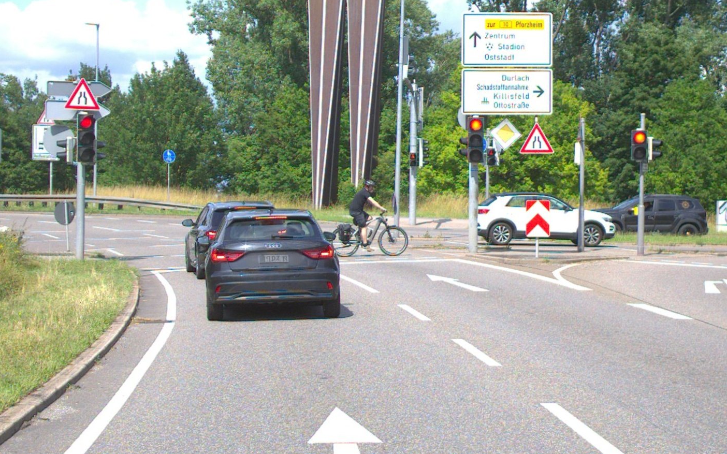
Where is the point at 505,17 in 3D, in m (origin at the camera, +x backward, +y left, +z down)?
(-43.34, -3.45, -5.08)

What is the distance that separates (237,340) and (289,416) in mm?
6632

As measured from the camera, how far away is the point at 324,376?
50.4 feet

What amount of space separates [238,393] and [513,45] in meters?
30.0

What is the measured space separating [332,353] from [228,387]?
10.0ft

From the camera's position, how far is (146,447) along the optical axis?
36.3ft

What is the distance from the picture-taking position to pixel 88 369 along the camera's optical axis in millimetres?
15420

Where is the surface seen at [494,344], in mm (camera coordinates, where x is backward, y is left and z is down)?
(-18254, -1350, 1205)

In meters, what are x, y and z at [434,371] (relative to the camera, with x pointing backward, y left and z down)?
(-15.68, -0.63, 1.28)

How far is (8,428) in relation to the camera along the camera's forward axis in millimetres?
11354

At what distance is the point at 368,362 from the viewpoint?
1653 cm

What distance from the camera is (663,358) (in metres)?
17.0

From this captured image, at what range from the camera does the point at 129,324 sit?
20.6 m

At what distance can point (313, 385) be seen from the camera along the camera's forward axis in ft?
47.9

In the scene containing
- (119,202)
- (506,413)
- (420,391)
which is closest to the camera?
(506,413)

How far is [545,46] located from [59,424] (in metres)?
32.3

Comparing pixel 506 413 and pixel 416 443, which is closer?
pixel 416 443

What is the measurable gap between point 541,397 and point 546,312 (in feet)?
31.2

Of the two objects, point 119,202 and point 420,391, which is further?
point 119,202

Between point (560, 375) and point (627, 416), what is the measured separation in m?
2.91

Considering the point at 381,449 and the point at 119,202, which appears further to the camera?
the point at 119,202

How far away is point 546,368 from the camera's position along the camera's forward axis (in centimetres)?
1590

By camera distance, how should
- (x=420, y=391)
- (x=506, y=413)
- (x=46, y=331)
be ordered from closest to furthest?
1. (x=506, y=413)
2. (x=420, y=391)
3. (x=46, y=331)
